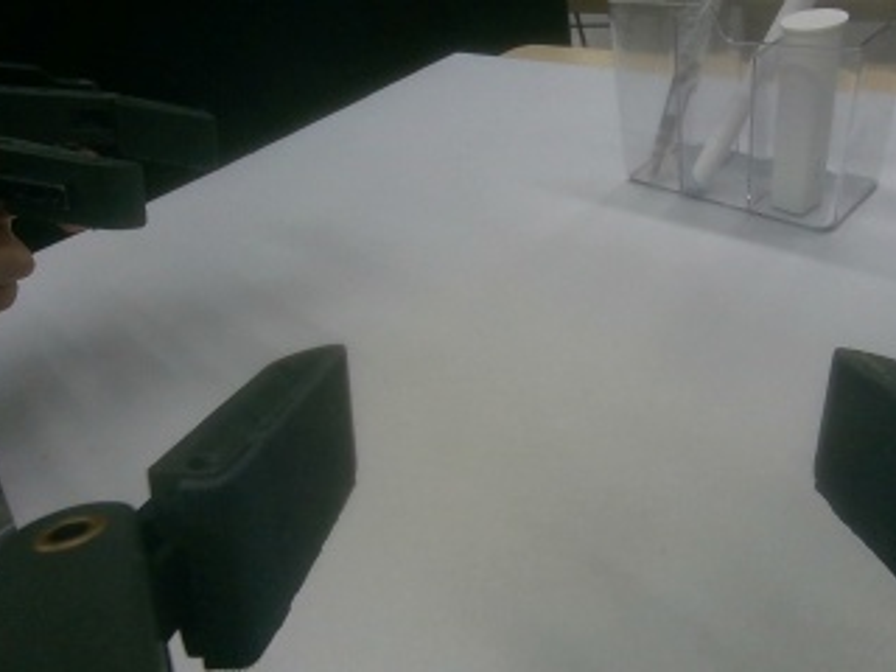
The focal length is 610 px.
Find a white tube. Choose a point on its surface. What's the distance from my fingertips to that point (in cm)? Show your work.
Where the fingertips would meet: pixel (576, 371), depth: about 11.2 cm
White tube: pixel (810, 43), depth: about 25.4 cm
Ahead = object depth - fingertip depth = 25.4 - 11.2 = 14.2 cm
Right of the fingertips: about 11.0 cm
Down from the fingertips: about -12.9 cm
Straight-line distance = sqrt(ahead^2 + right^2 + down^2) = sqrt(14.2^2 + 11.0^2 + (-12.9)^2) = 22.1 cm
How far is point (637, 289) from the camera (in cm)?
28.9
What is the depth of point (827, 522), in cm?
18.5
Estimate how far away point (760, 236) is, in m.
0.303
